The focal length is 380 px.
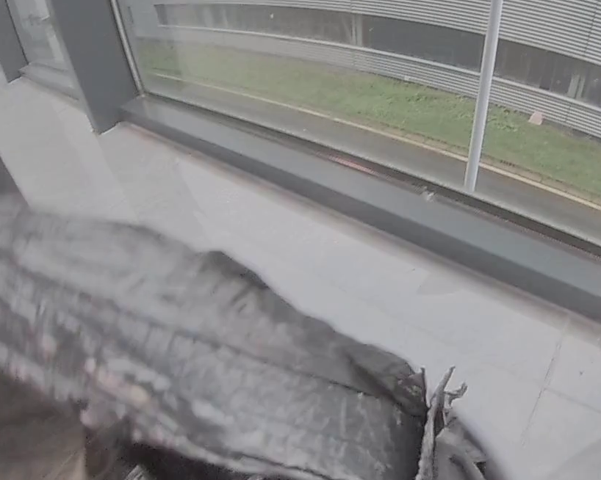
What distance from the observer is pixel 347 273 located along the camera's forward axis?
1.725ft

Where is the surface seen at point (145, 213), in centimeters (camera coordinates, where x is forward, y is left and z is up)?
(70.8, 28.7, 4.7)

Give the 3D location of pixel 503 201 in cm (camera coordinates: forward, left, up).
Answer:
(47.7, -28.0, 5.6)

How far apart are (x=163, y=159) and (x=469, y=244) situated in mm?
649

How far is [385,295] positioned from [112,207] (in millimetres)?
559

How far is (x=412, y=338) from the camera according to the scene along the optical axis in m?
0.438

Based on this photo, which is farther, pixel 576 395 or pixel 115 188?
pixel 115 188

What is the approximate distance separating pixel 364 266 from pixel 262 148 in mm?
310

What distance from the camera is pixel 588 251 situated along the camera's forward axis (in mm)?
401

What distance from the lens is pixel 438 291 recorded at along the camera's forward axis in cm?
47.3

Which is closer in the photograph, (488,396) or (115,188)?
(488,396)

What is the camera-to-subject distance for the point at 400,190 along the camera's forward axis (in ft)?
1.829

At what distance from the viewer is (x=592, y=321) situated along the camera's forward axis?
0.383m

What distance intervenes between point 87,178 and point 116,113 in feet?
0.746

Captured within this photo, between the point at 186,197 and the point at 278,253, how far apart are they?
244 mm

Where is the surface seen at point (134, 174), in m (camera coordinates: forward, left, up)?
(0.804, 0.354, 0.134)

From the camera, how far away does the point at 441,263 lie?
1.646ft

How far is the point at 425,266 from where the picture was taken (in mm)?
506

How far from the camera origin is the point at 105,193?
0.782 m

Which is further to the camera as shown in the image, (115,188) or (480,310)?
(115,188)

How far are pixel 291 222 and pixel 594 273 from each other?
45.3 centimetres
